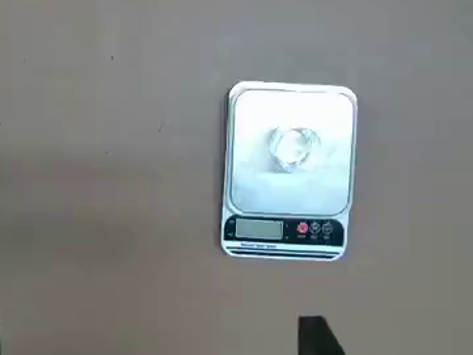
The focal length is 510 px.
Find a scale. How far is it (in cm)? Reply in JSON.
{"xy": [290, 201], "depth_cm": 57.4}
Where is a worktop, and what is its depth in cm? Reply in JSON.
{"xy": [89, 258], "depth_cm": 61.0}
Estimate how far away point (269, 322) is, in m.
0.614
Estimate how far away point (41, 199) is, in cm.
60.6
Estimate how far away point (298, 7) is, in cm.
58.8
